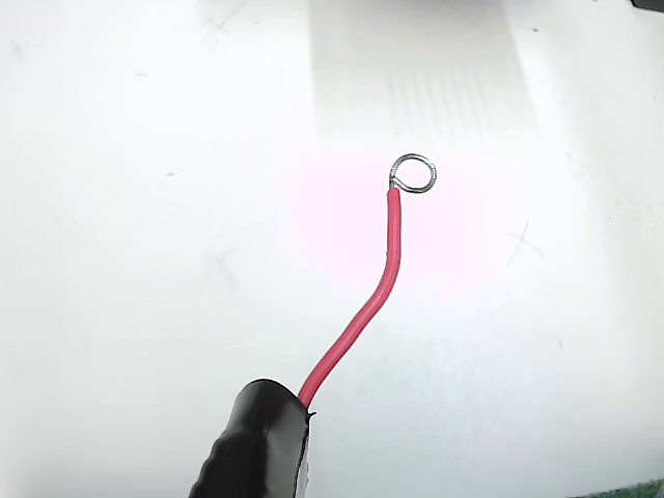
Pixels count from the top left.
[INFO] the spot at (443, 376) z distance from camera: 23.4 cm
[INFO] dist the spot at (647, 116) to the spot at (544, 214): 7.4 cm
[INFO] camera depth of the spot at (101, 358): 23.7 cm
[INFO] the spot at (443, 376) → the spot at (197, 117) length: 14.1 cm
